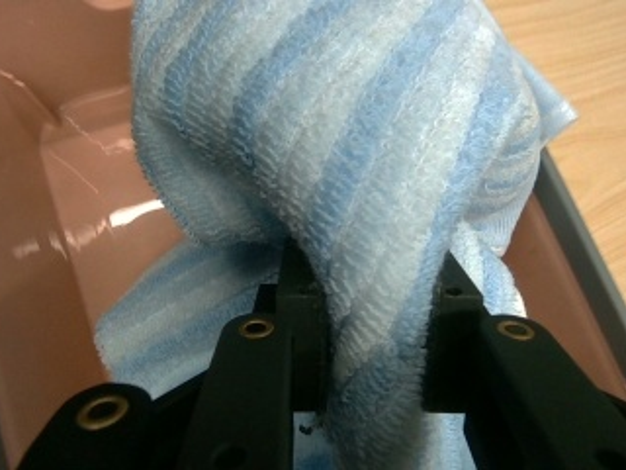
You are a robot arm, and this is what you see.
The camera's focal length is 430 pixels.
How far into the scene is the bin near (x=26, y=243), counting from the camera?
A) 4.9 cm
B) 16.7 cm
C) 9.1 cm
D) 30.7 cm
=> B) 16.7 cm
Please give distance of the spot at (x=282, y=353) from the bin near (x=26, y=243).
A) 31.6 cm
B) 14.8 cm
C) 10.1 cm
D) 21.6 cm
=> B) 14.8 cm
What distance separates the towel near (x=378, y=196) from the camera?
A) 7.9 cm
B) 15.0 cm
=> A) 7.9 cm
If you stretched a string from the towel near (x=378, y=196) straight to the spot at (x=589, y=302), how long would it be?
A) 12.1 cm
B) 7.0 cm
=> A) 12.1 cm
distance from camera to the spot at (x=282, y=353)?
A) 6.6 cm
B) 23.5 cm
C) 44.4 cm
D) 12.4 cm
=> A) 6.6 cm
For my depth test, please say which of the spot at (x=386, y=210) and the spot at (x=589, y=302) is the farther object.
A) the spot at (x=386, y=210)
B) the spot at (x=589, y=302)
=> B) the spot at (x=589, y=302)
